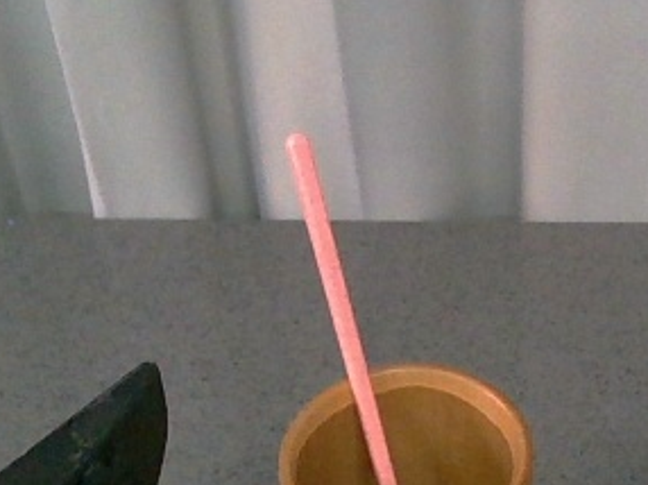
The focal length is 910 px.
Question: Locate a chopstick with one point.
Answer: (347, 338)

